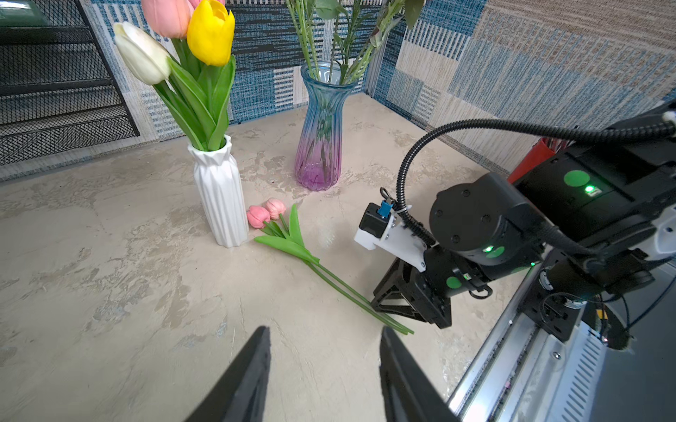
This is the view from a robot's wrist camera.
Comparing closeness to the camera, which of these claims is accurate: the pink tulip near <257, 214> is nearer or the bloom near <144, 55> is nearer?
the bloom is nearer
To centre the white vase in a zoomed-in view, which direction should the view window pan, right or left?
left
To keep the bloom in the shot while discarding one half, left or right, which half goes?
right
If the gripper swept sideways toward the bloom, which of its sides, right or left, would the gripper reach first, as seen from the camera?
right
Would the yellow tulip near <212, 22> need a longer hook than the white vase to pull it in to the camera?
no
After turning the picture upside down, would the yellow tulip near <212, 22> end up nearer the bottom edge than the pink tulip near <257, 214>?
yes
